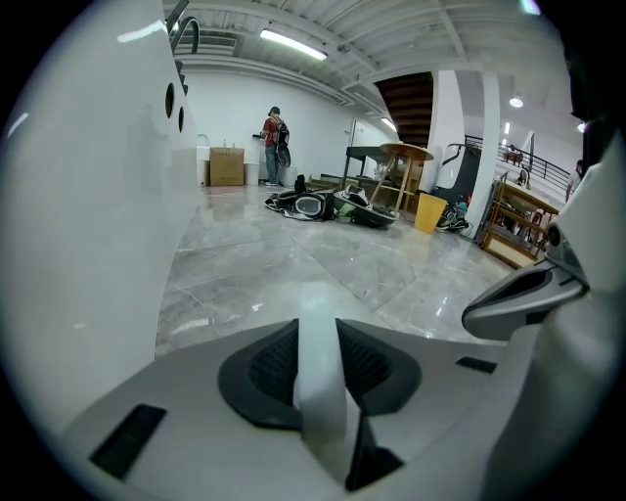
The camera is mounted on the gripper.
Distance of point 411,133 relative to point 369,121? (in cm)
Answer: about 169.3cm
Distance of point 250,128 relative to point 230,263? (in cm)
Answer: about 343.1cm
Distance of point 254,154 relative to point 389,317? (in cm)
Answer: about 354.1cm
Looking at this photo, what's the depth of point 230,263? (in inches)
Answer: about 14.2in
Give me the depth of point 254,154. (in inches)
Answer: about 106.9in
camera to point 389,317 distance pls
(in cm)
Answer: about 26.6cm
